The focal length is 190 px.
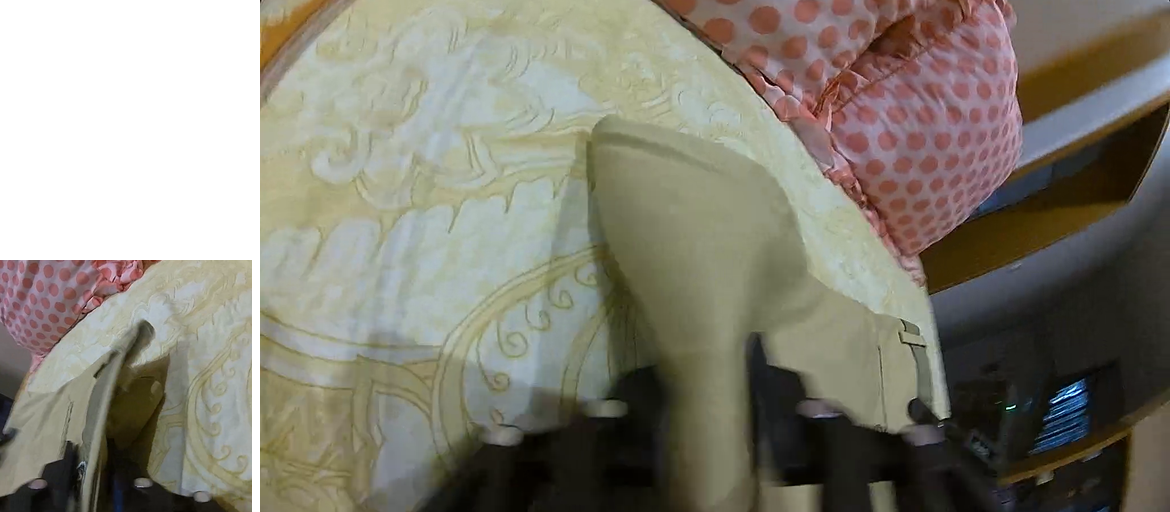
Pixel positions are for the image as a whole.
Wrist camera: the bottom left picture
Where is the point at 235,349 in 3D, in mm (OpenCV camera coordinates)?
(63, -21, 98)

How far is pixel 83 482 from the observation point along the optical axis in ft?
0.255

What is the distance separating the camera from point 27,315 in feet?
1.427

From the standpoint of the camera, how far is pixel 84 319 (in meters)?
0.375

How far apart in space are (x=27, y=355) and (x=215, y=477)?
92.4cm

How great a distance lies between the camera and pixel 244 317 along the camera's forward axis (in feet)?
0.326

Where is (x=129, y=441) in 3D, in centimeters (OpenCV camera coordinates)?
(0.3, 3.5, 11.9)

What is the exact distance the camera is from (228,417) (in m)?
0.086

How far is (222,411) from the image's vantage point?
9.0 centimetres

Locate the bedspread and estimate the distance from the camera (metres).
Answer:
(249, 350), 0.090 metres

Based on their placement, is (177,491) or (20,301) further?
(20,301)

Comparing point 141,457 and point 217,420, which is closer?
point 217,420

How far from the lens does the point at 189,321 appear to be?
0.135 metres

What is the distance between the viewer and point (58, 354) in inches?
16.30

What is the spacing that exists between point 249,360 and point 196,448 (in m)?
0.054

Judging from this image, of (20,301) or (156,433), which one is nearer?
(156,433)

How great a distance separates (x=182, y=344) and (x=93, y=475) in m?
0.101

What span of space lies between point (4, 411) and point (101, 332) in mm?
1070
